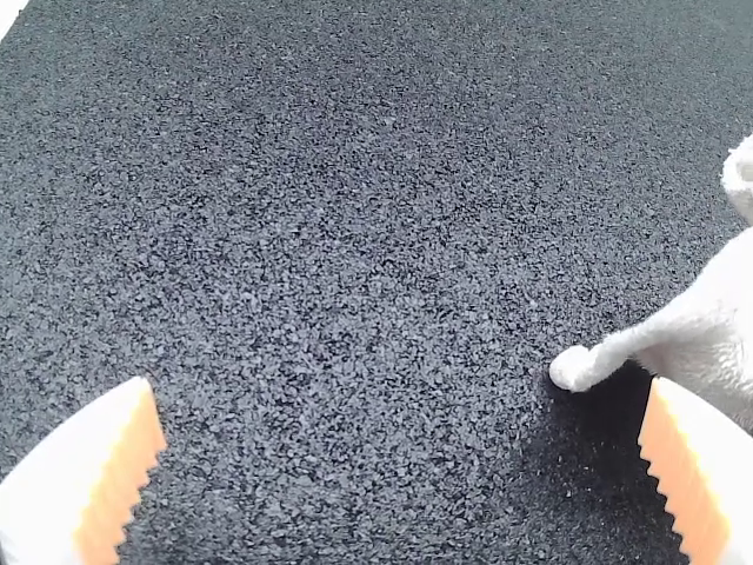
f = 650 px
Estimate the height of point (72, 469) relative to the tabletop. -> 0.056 m
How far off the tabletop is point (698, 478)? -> 0.070 m
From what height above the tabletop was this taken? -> 0.153 m
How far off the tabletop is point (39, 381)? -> 0.000 m
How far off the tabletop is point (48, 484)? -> 0.058 m
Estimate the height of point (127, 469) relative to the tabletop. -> 0.047 m
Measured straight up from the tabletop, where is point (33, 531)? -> 0.064 m
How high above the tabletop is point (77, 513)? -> 0.062 m
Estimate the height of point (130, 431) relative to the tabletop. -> 0.048 m
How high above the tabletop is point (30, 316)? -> 0.000 m
